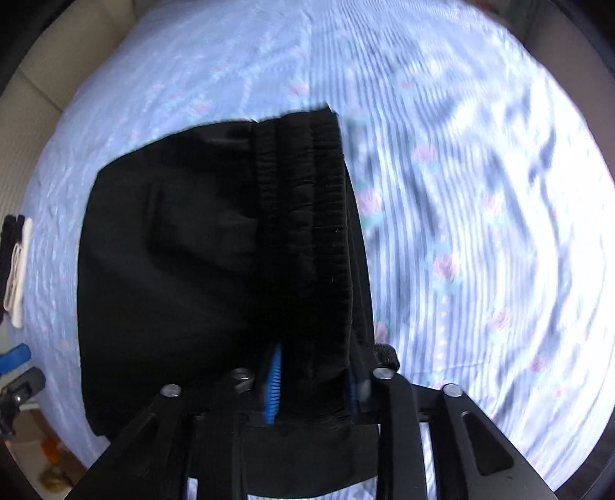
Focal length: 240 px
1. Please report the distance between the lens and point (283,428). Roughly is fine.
around 11 centimetres
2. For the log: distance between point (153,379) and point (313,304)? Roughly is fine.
around 11 centimetres
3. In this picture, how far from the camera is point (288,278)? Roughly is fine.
around 11 centimetres
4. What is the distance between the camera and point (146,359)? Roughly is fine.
around 11 centimetres
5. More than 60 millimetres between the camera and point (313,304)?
yep
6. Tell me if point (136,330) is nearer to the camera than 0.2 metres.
yep
